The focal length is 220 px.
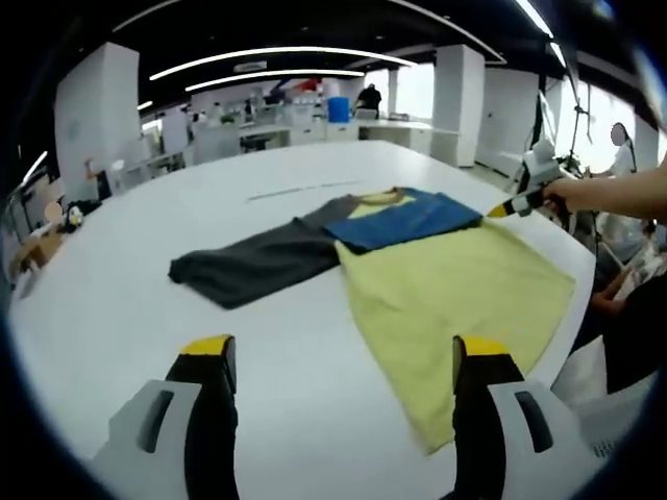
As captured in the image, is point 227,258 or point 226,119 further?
point 226,119

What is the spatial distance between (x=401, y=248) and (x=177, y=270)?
31.8 cm

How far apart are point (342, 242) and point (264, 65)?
6.742 metres

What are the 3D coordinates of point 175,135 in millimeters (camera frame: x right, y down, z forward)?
(-1680, -1102, 1558)

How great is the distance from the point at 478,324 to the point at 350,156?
29.01 inches

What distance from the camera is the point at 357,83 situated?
18.232 ft

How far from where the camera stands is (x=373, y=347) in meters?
0.187

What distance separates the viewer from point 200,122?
1.705 metres

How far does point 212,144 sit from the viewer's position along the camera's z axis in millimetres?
1482

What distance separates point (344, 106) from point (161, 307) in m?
2.753

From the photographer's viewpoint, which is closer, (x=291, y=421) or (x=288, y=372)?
(x=291, y=421)

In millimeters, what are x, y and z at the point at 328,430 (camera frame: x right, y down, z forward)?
(-10, 139, 123)

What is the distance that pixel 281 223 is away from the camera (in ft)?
1.221

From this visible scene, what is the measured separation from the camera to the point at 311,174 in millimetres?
603

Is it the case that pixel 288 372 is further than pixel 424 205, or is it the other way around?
pixel 424 205

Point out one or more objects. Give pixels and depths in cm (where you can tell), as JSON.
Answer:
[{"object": "grey sleeve", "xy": [255, 266], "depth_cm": 26.5}, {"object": "shirt", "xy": [448, 292], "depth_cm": 24.0}, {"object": "white table", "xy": [115, 302]}]

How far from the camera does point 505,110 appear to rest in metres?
2.958

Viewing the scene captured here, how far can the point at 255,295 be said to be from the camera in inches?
9.31
